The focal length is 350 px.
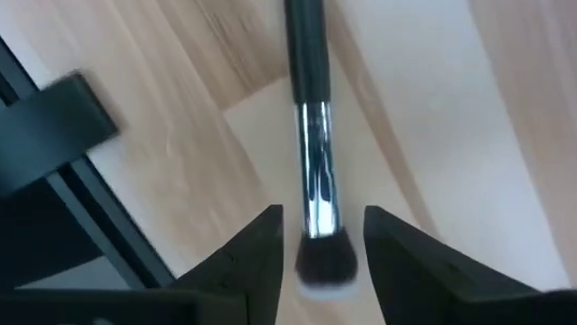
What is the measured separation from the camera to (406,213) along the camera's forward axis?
0.131 metres

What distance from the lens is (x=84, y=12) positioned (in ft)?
0.375

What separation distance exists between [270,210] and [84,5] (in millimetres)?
91

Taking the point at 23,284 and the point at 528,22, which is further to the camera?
the point at 23,284

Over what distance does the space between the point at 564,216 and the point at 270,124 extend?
11.4cm

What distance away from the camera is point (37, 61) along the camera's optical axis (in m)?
0.121

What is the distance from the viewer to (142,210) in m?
0.137

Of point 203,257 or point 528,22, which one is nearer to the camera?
point 528,22

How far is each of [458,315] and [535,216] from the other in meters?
0.097

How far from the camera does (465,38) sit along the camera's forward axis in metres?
0.111

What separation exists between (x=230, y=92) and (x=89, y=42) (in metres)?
0.050

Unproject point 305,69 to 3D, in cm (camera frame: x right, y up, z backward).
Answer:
(0.5, 2.8, -10.6)

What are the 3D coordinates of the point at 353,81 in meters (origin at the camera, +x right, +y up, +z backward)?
(0.022, 0.027, -0.117)

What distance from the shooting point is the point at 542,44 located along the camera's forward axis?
0.360 ft

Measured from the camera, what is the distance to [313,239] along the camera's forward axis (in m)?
0.122

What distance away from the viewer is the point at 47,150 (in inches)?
4.86

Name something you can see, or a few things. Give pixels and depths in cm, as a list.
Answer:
- loose brush [311, 123]: 10.7 cm
